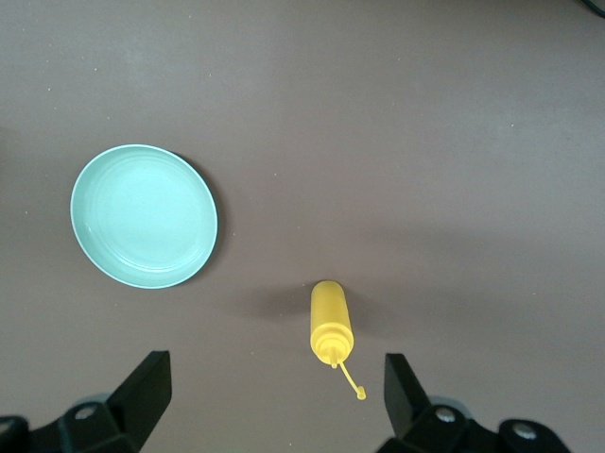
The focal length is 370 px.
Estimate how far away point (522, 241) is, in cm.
50.9
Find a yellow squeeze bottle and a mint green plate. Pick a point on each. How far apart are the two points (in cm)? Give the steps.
Yellow squeeze bottle: at (331, 325), depth: about 40.0 cm
Mint green plate: at (146, 221), depth: about 50.9 cm
Difference across the image: about 27.6 cm
Depth difference = 50.9 - 40.0 = 10.9 cm
Total distance = sqrt(difference across the image^2 + depth difference^2) = sqrt(27.6^2 + 10.9^2) = 29.7 cm
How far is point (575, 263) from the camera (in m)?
0.516
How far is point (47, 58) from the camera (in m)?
0.466
